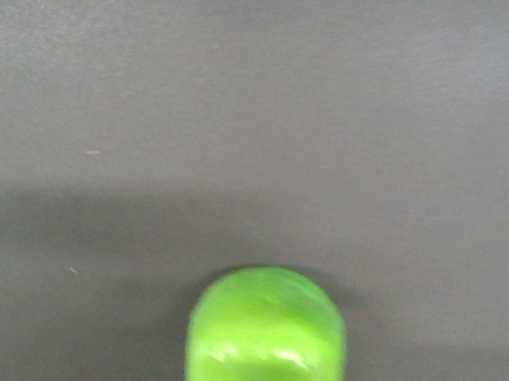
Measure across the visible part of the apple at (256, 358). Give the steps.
Physical size ≈ 6.6 cm
Edge pixels: (185, 358), (345, 358)
Size in pixels = 345 − 185 = 160 px
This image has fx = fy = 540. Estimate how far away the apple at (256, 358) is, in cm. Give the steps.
Distance = focal length × physical size / size in pixels = 540 × 6.6 / 160 = 22.3 cm
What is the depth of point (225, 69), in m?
0.249
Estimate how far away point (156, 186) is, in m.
0.265
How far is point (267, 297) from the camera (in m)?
0.223
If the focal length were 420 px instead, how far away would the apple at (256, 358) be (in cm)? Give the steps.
Distance = focal length × physical size / size in pixels = 420 × 6.6 / 160 = 17.3 cm
